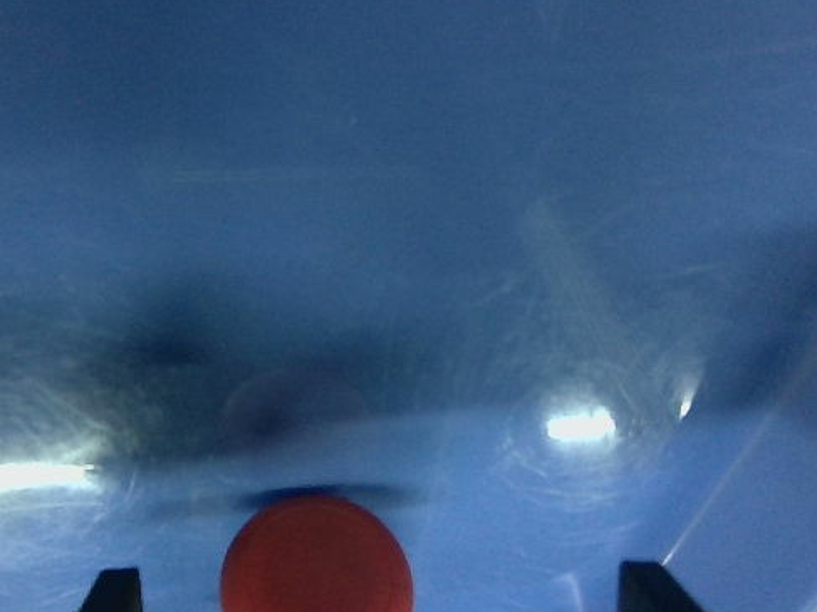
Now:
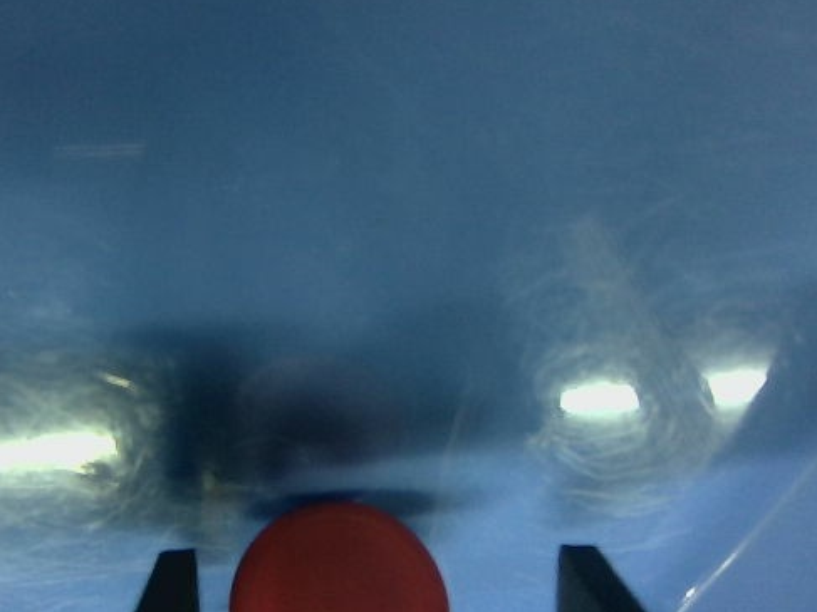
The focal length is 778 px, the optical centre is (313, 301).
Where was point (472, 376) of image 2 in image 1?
[433, 382]
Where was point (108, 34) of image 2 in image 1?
[130, 97]
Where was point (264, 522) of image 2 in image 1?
[250, 513]
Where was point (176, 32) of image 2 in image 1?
[185, 96]
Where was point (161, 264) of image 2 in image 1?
[167, 283]
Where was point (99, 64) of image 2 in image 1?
[122, 121]
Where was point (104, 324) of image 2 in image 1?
[117, 334]
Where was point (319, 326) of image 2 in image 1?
[300, 337]
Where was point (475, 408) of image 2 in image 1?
[437, 411]
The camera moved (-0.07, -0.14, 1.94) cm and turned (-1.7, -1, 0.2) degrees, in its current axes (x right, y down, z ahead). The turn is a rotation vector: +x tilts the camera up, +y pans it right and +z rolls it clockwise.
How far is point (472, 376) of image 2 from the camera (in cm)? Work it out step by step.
Match in image 1: (433, 382)
Lens distortion: small
Without the rotation = (433, 382) rotated by (1.7, 1, -0.2) degrees = (447, 358)
Disparity in x = 447 - 472 = -25 px
Pixels from centre = 447 - 313 = 134 px
Depth = (focal length * move right - pixels from centre * move ahead) / disparity = (778 * (-0.07) - 134 * 1.94) / (-25) = (-54.46 - 259.96) / (-25) = -314.42 / (-25) = 12.6 cm
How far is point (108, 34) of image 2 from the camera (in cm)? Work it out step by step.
Match in image 1: (130, 97)
Lens distortion: small
Without the rotation = (130, 97) rotated by (1.7, 1, -0.2) degrees = (142, 74)
Disparity in y = 74 - 34 = 40 px
Pixels from centre = 74 - 301 = -227 px
Depth = (focal length * move down - pixels from centre * move ahead) / disparity = (778 * (-0.14) - (-227) * 1.94) / 40 = (-108.92 - (-440.38)) / 40 = 331.46 / 40 = 8.3 cm
